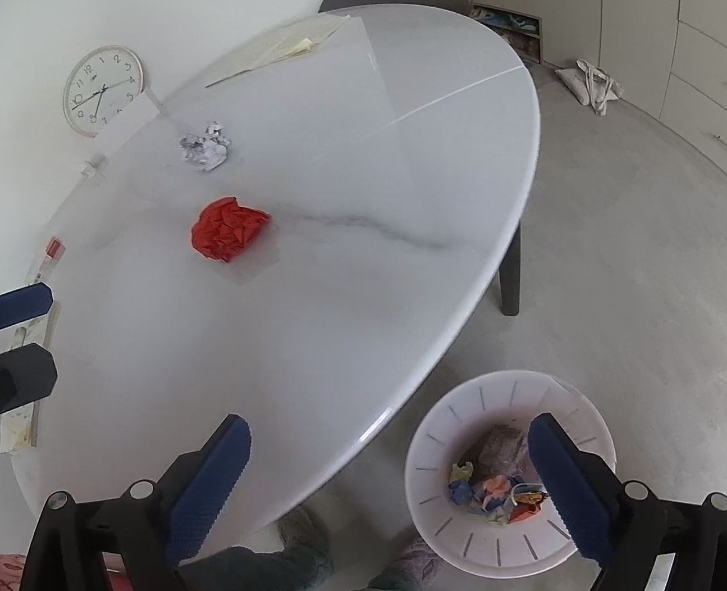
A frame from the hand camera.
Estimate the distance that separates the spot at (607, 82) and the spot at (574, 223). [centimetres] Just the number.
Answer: 99.5
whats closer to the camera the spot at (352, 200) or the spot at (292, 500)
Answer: spot at (292, 500)
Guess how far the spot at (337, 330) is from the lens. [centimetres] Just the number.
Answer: 22.6
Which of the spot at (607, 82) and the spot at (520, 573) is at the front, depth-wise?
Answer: spot at (520, 573)
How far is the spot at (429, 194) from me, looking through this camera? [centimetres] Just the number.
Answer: 25.7
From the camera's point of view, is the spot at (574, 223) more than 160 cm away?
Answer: No.
